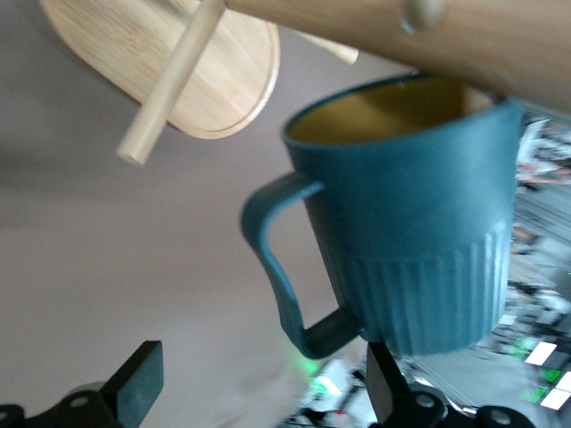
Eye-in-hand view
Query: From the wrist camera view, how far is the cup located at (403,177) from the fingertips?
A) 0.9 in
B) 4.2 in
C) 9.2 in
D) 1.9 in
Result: B) 4.2 in
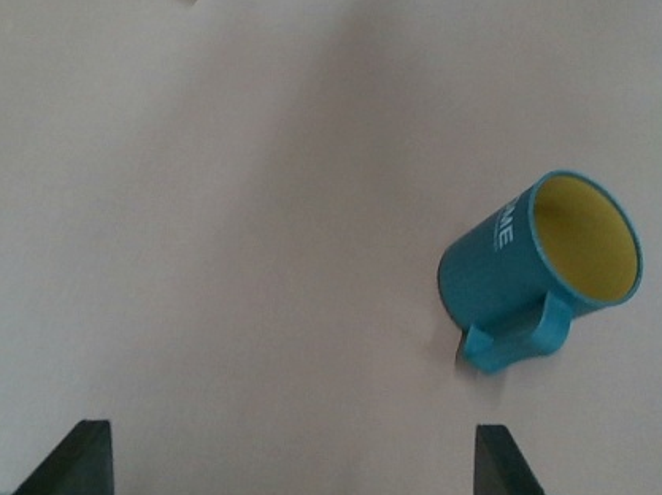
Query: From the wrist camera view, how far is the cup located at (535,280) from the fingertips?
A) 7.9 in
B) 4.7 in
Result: A) 7.9 in
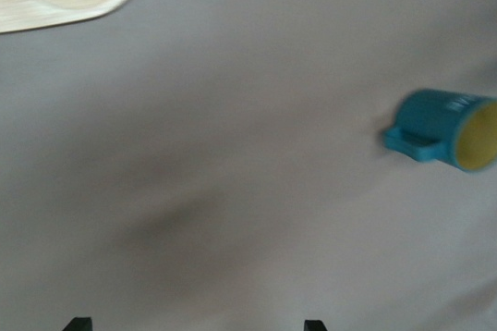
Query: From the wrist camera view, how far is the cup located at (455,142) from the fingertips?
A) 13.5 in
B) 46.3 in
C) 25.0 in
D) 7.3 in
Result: A) 13.5 in
